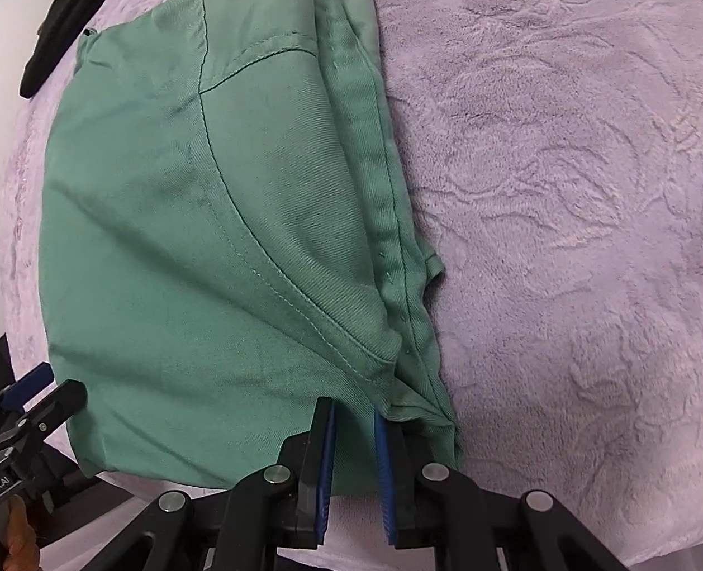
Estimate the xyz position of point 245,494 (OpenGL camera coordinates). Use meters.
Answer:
(-0.024, -0.047, -0.065)

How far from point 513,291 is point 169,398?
14.9 centimetres

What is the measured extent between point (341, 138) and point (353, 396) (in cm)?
8.5

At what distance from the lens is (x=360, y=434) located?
0.112 metres

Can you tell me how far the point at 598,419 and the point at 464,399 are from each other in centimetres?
5.1

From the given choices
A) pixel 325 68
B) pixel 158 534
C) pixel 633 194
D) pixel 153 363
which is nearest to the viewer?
pixel 158 534

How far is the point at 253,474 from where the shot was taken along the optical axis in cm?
7.2

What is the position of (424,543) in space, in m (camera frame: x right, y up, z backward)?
(0.016, -0.056, -0.059)

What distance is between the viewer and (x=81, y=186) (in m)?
0.135

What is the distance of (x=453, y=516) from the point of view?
5.7cm

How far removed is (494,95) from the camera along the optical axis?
10.0 cm

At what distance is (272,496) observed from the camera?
0.216 ft

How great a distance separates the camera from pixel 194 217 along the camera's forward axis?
0.112 m

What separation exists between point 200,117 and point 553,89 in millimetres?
125

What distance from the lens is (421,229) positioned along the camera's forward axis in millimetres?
120

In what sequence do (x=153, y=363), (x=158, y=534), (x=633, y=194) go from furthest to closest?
1. (x=153, y=363)
2. (x=633, y=194)
3. (x=158, y=534)

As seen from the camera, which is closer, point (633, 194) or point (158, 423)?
point (633, 194)

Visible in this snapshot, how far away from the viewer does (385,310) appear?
9.8 cm

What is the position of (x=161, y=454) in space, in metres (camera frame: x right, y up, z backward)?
(-0.093, -0.080, -0.134)

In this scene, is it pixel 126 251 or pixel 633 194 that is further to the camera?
pixel 126 251

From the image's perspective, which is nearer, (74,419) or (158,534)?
(158,534)

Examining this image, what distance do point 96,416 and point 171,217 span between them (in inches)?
5.18

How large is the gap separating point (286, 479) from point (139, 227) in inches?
4.49
